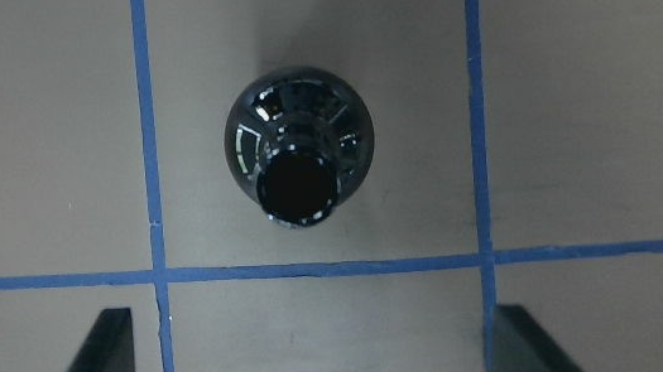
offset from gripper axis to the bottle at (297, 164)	2 millimetres left, then 39 millimetres up.
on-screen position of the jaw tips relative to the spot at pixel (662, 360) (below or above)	Above.
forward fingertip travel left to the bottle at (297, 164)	21 millimetres.
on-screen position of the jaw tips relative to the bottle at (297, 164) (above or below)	Below.
